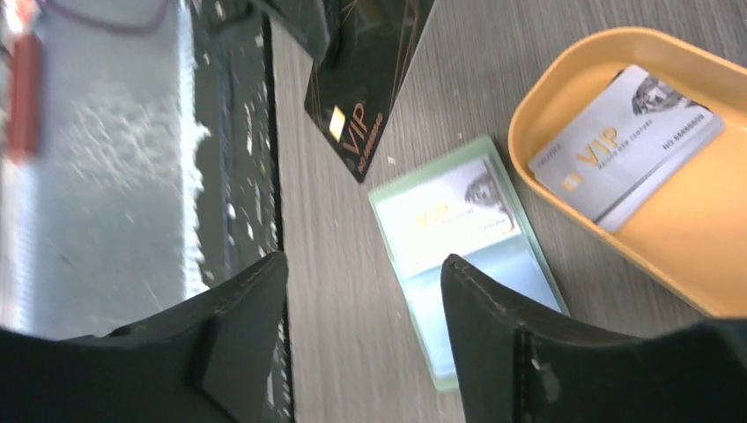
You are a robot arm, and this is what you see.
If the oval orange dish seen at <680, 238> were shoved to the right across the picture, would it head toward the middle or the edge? the edge
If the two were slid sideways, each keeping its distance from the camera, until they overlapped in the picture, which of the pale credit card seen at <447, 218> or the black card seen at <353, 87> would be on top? the black card
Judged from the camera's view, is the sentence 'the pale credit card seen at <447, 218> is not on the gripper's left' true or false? true
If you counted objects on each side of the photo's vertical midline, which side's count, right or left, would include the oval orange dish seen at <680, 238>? right
